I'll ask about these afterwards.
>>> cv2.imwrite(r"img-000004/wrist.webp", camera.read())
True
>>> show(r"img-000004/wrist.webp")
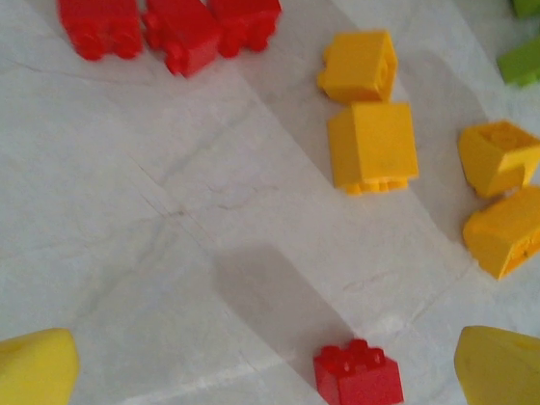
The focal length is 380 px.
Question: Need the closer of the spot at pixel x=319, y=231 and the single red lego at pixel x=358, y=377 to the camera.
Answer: single red lego at pixel x=358, y=377

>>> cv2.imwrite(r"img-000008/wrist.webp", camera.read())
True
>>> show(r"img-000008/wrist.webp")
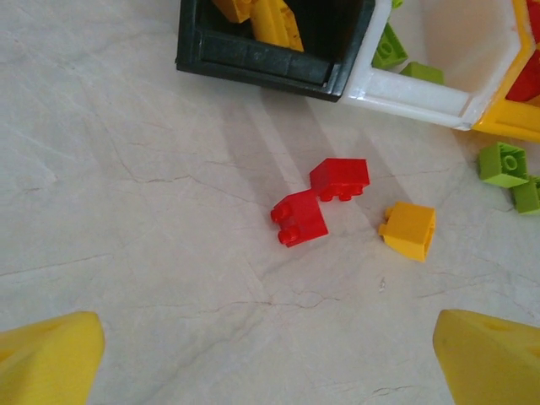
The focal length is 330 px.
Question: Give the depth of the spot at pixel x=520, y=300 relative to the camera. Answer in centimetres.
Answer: 28.1

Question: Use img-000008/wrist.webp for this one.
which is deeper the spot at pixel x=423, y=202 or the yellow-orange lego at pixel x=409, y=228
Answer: spot at pixel x=423, y=202

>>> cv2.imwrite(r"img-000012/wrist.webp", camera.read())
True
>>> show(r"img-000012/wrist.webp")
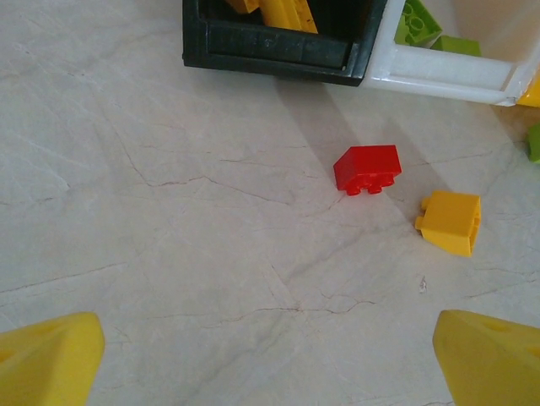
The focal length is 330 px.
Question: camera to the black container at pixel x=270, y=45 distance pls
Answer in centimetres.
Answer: 21.0

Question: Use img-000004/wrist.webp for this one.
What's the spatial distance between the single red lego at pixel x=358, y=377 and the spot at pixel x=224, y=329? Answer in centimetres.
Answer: 6.7

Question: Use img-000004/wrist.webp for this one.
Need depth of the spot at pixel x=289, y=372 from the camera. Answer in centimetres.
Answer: 19.6

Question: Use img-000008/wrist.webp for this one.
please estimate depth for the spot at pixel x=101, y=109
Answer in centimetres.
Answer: 22.6

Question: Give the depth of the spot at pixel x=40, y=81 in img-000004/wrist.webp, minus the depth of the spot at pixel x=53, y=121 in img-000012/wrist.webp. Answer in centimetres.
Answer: -3.5

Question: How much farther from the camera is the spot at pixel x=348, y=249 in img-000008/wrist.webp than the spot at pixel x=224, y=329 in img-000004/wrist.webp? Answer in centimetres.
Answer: 6.0

